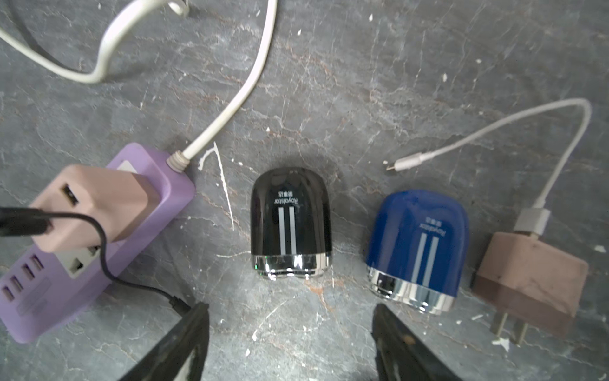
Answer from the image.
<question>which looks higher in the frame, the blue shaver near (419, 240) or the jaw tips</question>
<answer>the blue shaver near (419, 240)</answer>
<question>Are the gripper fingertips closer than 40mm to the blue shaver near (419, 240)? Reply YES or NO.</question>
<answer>NO</answer>
